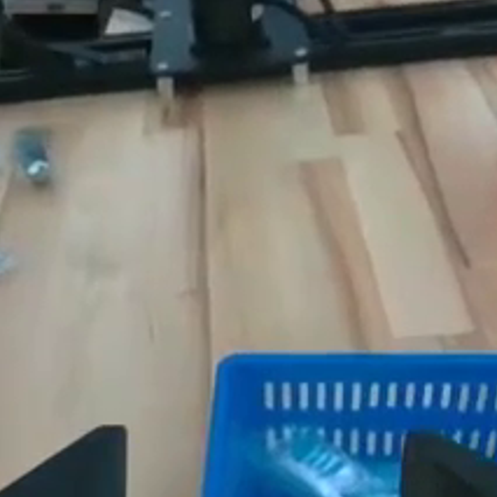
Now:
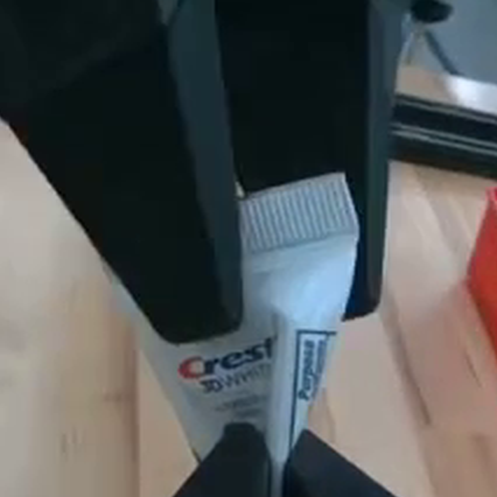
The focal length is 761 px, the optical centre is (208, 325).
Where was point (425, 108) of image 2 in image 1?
[475, 6]
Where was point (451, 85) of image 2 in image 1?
out of view
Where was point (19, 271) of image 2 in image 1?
[113, 222]
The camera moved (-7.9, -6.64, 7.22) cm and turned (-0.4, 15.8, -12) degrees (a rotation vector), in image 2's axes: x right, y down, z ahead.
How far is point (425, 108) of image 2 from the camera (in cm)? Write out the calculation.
Match in image 1: (475, 6)
Lens distortion: small
Corrected for the turn = (475, 6) rotated by (0.4, -15.8, 12) degrees = (313, 58)
Shift in x = 313 - 425 = -112 px
Pixels from centre = 313 - 208 = 105 px
Depth = (focal length × move right - pixels from centre × move ahead) / shift = (761 × (-7.9) - 105 × 7.22) / (-112) = (-6011.9 - 758.1) / (-112) = -6770 / (-112) = 60.4 cm
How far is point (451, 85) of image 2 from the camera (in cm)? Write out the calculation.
Match in image 1: out of view, so can't triangulate
Estimated depth ≈ 69.1 cm
